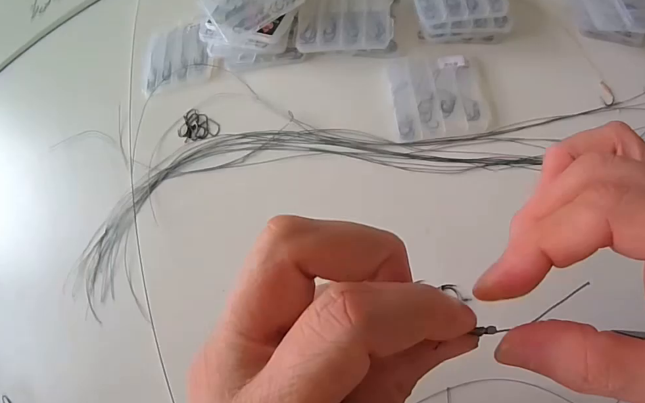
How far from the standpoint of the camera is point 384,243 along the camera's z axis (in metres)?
0.096

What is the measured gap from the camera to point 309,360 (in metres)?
0.075

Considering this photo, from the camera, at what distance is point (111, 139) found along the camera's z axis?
1.151 ft

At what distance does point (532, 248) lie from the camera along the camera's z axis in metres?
0.089

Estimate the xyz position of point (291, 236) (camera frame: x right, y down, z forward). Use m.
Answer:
(-0.007, 0.008, 0.091)

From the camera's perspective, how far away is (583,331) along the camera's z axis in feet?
0.268

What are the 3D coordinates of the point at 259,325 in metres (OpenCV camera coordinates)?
(-0.015, 0.028, 0.089)

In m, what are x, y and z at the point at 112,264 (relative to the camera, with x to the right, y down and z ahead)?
(-0.186, 0.049, 0.317)

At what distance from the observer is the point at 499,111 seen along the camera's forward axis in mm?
279

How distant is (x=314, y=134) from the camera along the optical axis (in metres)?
0.298

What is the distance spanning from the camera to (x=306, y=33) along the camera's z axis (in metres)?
0.294

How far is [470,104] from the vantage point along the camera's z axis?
283 millimetres
